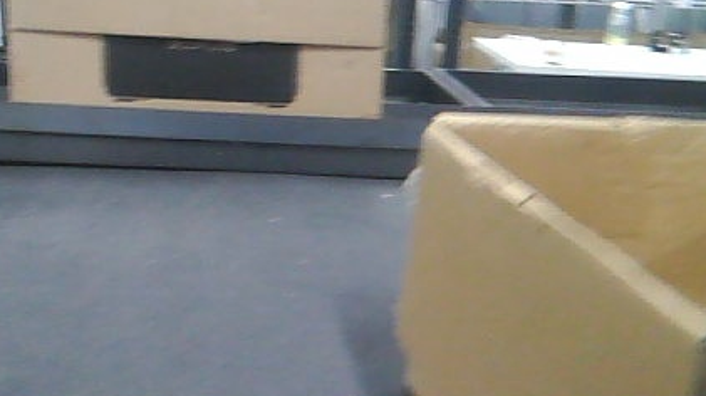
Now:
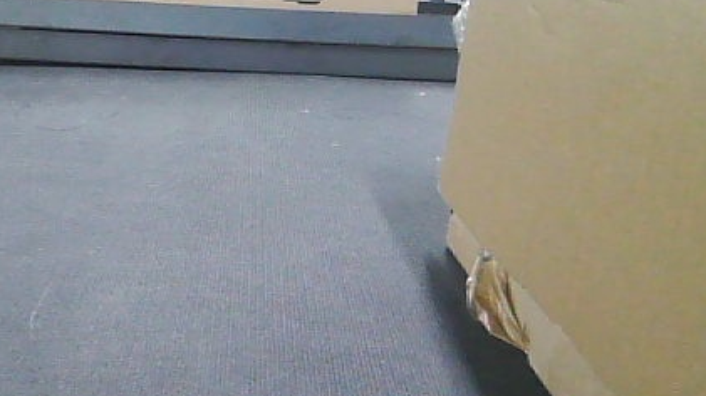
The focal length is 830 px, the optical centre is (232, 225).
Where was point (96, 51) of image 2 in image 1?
[74, 152]
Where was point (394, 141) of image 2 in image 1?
[359, 256]
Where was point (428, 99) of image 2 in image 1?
[393, 203]
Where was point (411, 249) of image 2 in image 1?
[373, 388]
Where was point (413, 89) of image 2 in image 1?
[377, 191]
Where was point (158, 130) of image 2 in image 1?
[134, 244]
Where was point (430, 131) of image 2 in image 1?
[392, 243]
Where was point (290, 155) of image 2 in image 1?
[260, 274]
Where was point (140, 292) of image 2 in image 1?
out of view
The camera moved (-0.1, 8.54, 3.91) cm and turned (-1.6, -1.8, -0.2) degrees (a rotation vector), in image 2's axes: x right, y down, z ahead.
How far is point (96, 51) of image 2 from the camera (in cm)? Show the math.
Match in image 1: (74, 152)
Lens distortion: small
With the camera's turn undone = (74, 152) rotated by (1.6, 1.8, 0.2) degrees = (101, 129)
Disparity in y = 129 - 51 = 78 px
Pixels from centre = 129 - 225 = -96 px
Depth = (focal length · move down - pixels from centre · move ahead) / disparity = (830 · 8.54 - (-96) · 3.91) / 78 = (7088.2 - (-375.36)) / 78 = 7463.56 / 78 = 95.7 cm
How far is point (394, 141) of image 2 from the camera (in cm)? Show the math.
Match in image 1: (359, 256)
Lens distortion: small
With the camera's turn undone = (359, 256) rotated by (1.6, 1.8, 0.2) degrees = (386, 233)
Disparity in y = 233 - 141 = 92 px
Pixels from centre = 233 - 225 = 8 px
Depth = (focal length · move down - pixels from centre · move ahead) / disparity = (830 · 8.54 - 8 · 3.91) / 92 = (7088.2 - 31.28) / 92 = 7056.92 / 92 = 76.7 cm
